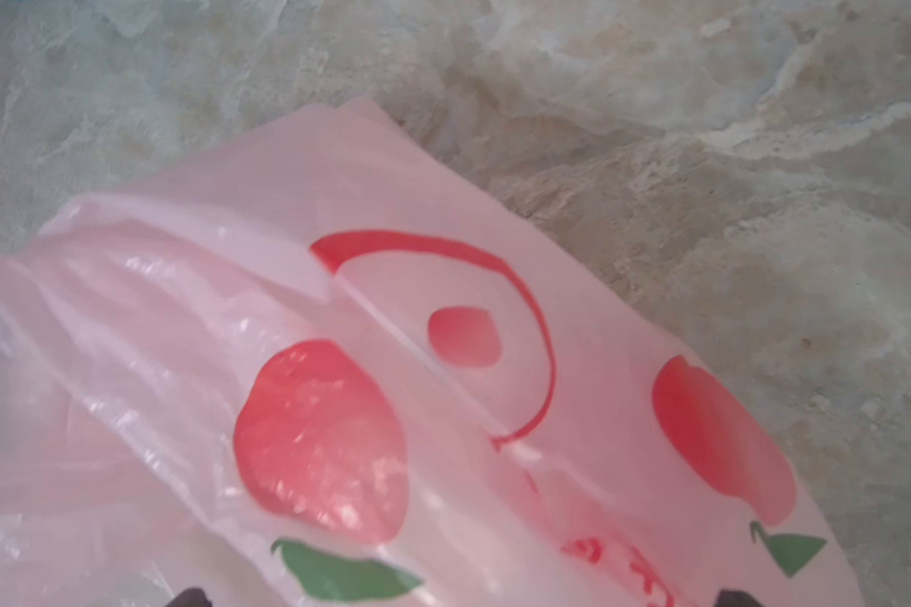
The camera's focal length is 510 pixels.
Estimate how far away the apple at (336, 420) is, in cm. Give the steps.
Real size ≈ 4.0 cm
Edges: (303, 519), (356, 363)
Size in the image = sqrt((356 - 303)^2 + (519 - 363)^2) = 165 px
Depth = focal length * real size / size in the image = 510 * 4.0 / 165 = 12.4 cm
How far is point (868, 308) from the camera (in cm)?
19.0
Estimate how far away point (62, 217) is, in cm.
16.6
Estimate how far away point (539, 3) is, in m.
0.22
